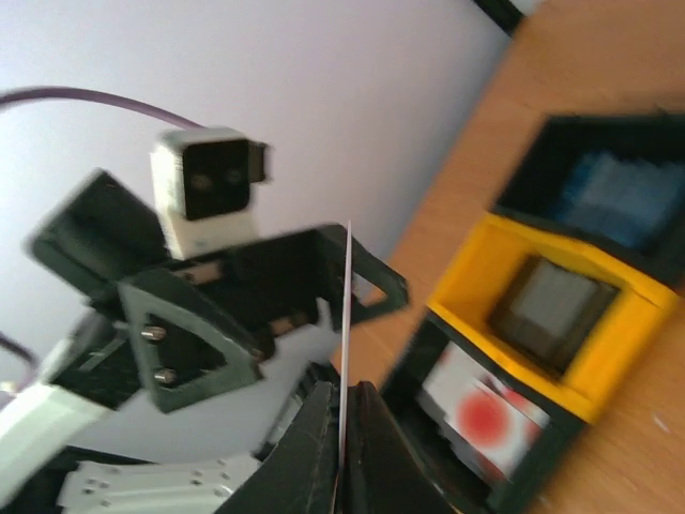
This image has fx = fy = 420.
point column 537, row 170 or point column 71, row 106 nearer camera - Point column 537, row 170.
3D dist point column 210, row 421 to point column 71, row 106 - 0.568 m.
proximity winner point column 154, row 328 vs point column 210, row 421 - Point column 154, row 328.
direct distance point column 154, row 328–point column 466, row 60 - 0.744 m.
depth at point column 466, row 60 - 0.746 m.
point column 127, row 46 distance from lens - 0.579 m.
